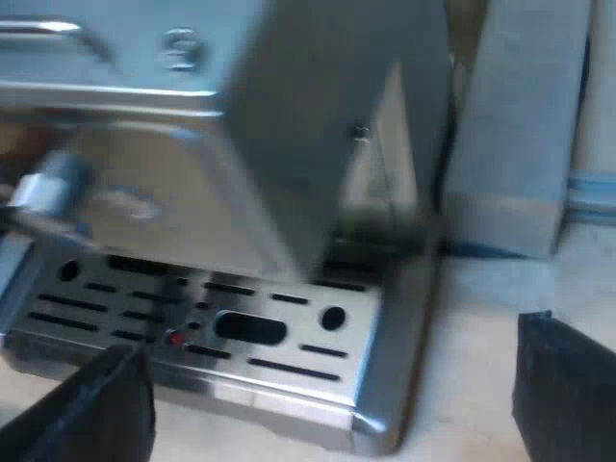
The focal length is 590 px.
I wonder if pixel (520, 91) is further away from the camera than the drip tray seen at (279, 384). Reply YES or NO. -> YES.
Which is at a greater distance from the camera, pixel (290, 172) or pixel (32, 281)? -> I think pixel (32, 281).
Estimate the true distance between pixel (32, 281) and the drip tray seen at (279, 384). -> Somewhere around 9.1 inches.
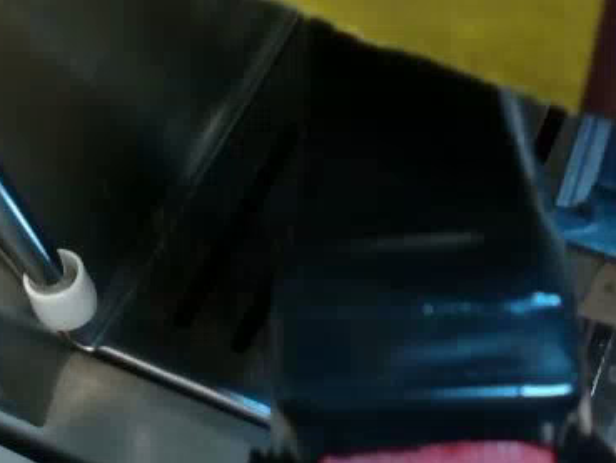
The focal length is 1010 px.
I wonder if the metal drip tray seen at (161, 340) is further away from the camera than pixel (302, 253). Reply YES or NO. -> YES.
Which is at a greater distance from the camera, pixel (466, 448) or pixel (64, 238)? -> I think pixel (64, 238).
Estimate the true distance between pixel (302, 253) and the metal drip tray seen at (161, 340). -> Somewhere around 6.4 inches.
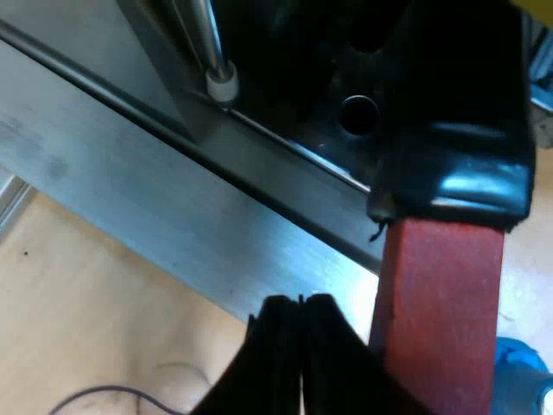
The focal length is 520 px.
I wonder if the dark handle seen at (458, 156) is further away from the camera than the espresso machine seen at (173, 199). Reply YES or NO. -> NO.
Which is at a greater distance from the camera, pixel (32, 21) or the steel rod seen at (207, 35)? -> I think pixel (32, 21).
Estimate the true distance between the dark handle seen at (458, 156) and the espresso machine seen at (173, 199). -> Somewhere around 6.5 inches.
